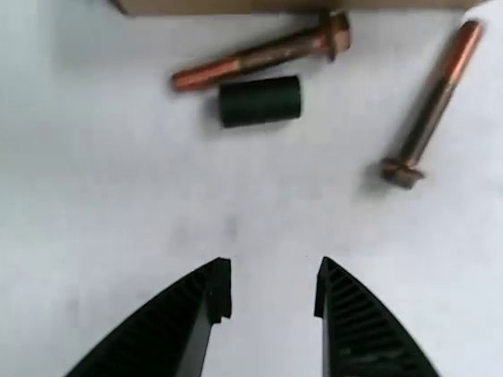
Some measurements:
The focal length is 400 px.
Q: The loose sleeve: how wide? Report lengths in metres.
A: Approx. 0.018 meters.
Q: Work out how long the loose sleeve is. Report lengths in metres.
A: Approx. 0.036 meters.
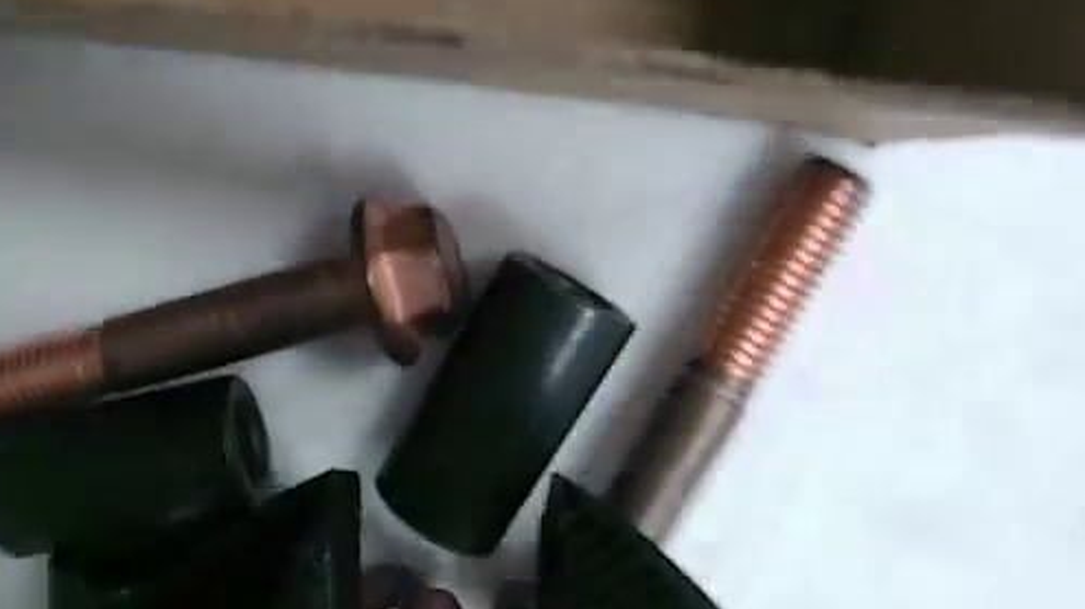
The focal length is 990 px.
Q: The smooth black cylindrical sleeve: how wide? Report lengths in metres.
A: Approx. 0.019 meters.
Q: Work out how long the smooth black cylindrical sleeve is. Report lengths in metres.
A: Approx. 0.039 meters.
